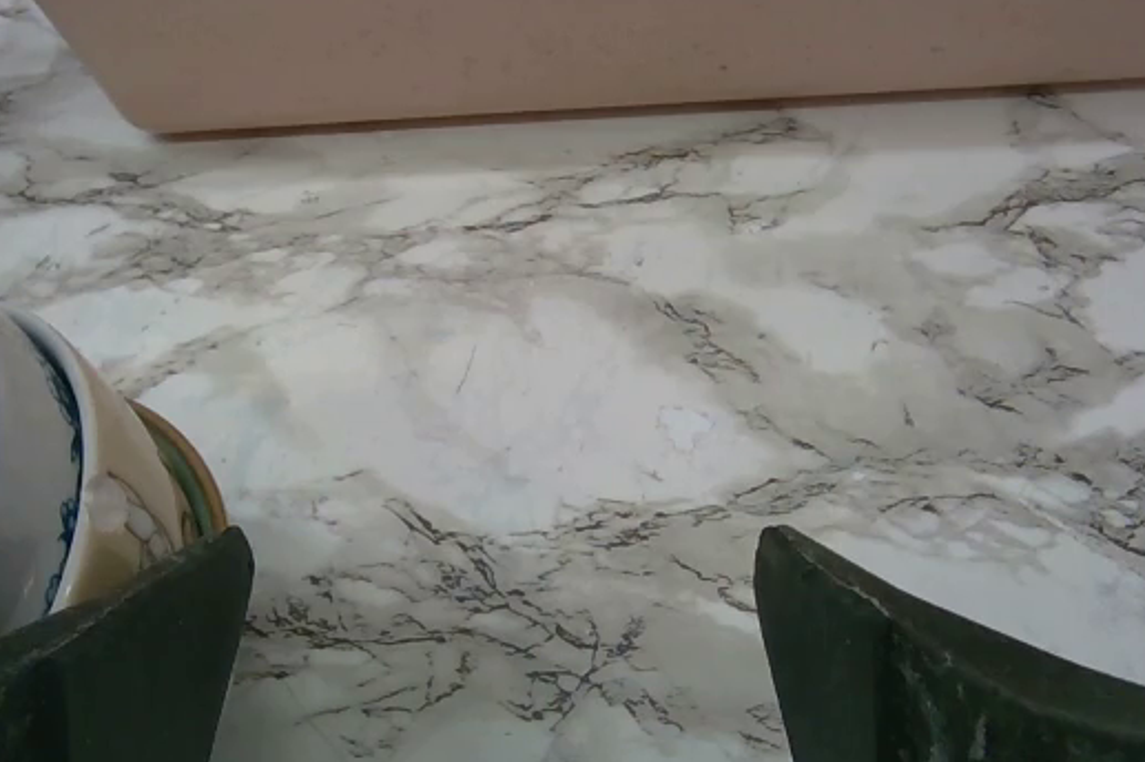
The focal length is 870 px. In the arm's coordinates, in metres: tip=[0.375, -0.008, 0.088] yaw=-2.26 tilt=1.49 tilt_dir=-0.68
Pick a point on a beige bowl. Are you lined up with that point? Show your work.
Beige bowl: pixel (127, 528)
Spot straight below the gripper: (538, 696)
Offset right in the image ~ -0.058 m
Offset up in the image ~ -0.001 m
Image right, in the arm's axes = (cos(yaw), sin(yaw)) = (cos(-2.26), sin(-2.26)) = (-0.636, -0.772)
Image up, in the arm's axes = (-sin(yaw), cos(yaw)) = (0.772, -0.636)
Move = offset right * image right + offset up * image up = -0.058 * (-0.636, -0.772) + (-0.001) * (0.772, -0.636) = (0.036, 0.045) m
Goal = tip + move = (0.375, -0.008) + (0.036, 0.045) = (0.411, 0.037) m
Distance to move = sqrt(0.036**2 + 0.045**2) = 0.058 m
Lined up (within 0.02 m)? 0.058 >= 0.02, so no
